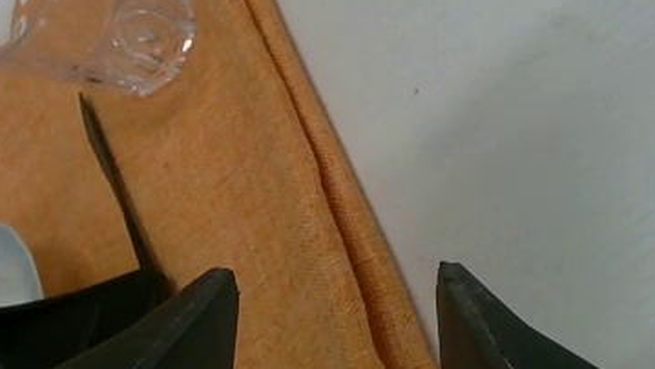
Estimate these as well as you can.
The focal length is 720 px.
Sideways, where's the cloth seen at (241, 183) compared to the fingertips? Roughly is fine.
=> left by 46 millimetres
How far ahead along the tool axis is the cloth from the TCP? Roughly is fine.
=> 124 millimetres
